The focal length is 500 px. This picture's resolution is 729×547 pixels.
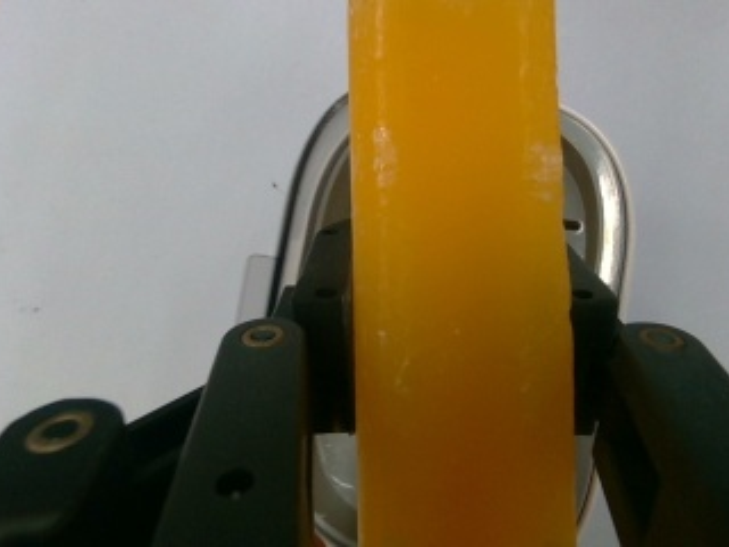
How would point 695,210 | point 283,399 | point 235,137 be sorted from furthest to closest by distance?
point 235,137, point 695,210, point 283,399

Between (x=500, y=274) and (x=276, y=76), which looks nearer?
(x=500, y=274)

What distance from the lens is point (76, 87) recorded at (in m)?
0.201

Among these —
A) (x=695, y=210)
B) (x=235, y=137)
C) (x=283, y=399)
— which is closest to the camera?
(x=283, y=399)

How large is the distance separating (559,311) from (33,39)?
0.232m

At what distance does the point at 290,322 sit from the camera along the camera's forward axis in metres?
0.082

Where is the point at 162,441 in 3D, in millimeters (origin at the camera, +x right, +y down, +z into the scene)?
(-28, 23, 71)

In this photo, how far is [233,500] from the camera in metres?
0.050

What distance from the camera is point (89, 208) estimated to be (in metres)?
0.195

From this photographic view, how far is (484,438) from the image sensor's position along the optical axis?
0.073 meters

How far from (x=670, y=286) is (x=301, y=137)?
140mm

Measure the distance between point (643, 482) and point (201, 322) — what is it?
0.502 feet

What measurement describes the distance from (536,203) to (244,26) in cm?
16.2

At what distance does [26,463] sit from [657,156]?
0.185 m

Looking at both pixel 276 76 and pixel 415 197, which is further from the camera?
pixel 276 76

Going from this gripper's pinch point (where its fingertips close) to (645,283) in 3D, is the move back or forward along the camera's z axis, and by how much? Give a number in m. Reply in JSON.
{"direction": "forward", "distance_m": 0.053}

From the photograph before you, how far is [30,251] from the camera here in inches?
7.74

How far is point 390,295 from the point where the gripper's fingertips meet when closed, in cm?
3.4

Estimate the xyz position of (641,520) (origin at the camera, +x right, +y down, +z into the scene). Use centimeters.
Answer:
(3.8, 3.4, 6.5)

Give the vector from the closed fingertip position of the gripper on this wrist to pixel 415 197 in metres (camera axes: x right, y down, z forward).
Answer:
(-0.005, -0.007, -0.032)

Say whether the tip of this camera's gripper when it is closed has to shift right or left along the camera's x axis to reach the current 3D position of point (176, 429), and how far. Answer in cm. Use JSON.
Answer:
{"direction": "left", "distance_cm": 4.0}

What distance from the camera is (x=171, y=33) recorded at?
198mm

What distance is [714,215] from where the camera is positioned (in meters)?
0.159

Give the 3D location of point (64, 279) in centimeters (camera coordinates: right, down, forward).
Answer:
(-11.2, 0.2, 19.3)

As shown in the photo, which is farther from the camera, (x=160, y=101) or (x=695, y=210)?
(x=160, y=101)

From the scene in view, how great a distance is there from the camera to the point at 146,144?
0.637ft
